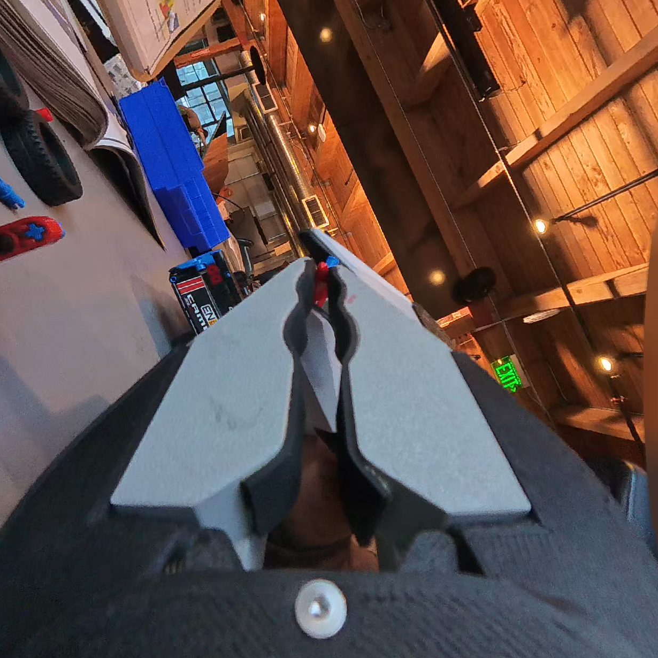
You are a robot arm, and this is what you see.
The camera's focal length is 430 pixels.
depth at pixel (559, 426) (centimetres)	457.0
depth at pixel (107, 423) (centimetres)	7.8
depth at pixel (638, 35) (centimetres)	250.2
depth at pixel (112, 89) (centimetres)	80.1
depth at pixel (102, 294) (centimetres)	23.4
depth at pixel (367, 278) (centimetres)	15.6
